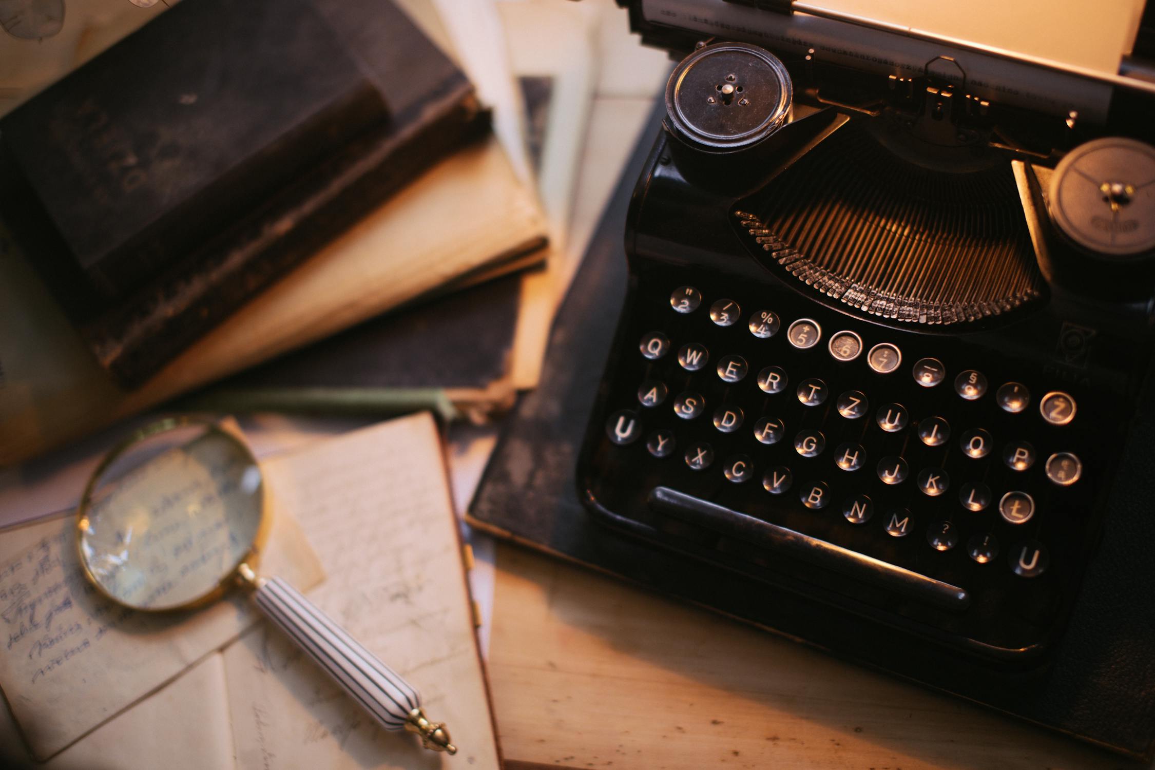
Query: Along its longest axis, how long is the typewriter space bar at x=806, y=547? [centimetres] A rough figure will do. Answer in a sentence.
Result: It measures roughly 14 centimetres.
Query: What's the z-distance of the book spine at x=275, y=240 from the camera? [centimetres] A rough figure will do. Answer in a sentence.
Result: Its depth is about 57 centimetres.
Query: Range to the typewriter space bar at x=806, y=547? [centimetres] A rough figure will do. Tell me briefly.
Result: Somewhere near 48 centimetres.
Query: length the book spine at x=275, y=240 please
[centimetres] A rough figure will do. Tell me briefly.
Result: Probably 23 centimetres.
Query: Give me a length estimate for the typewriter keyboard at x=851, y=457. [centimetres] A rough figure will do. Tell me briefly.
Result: Around 22 centimetres, longest side.
